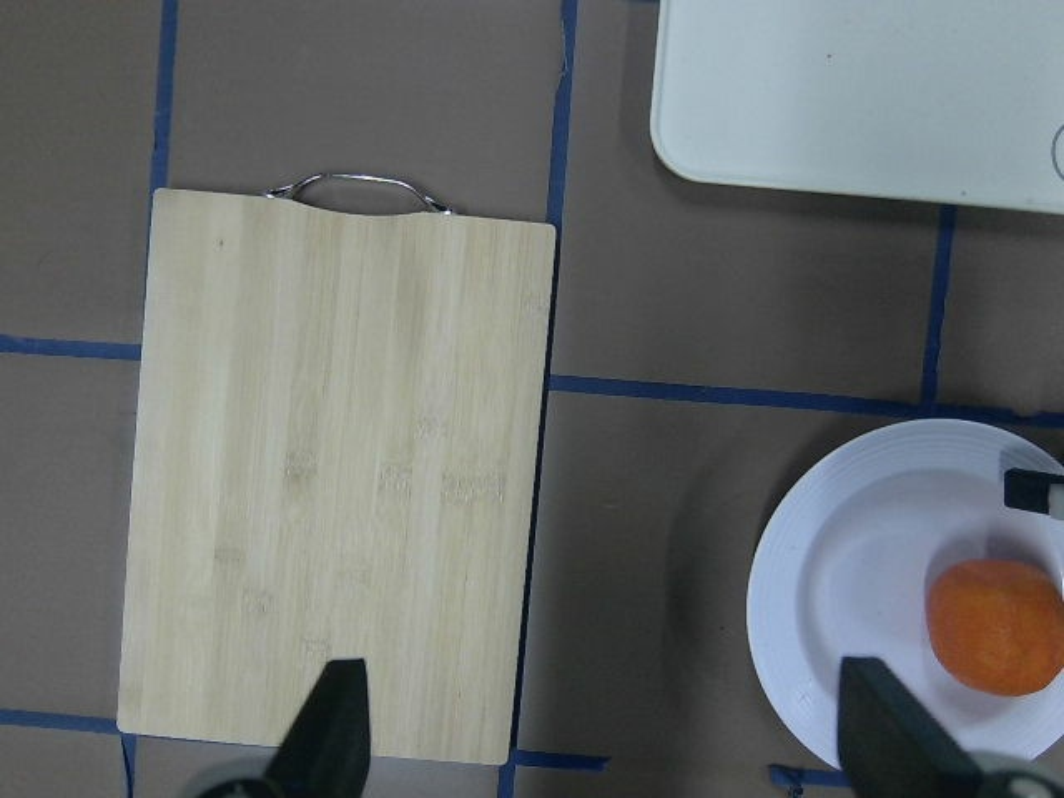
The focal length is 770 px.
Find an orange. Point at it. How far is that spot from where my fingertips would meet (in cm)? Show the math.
Where the fingertips would meet: at (596, 677), depth ≈ 16.0 cm
Orange: at (995, 610), depth ≈ 42.9 cm
Ahead = object depth - fingertip depth = 42.9 - 16.0 = 26.9 cm
Right of the fingertips ≈ 24.3 cm
Down from the fingertips ≈ 6.1 cm
Straight-line distance = sqrt(ahead^2 + right^2 + down^2) = sqrt(26.9^2 + 24.3^2 + 6.1^2) = 36.8 cm
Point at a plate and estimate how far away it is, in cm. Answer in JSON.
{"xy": [900, 506], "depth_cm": 47.4}
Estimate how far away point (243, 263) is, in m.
0.466
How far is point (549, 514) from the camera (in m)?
0.480
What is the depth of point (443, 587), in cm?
47.6
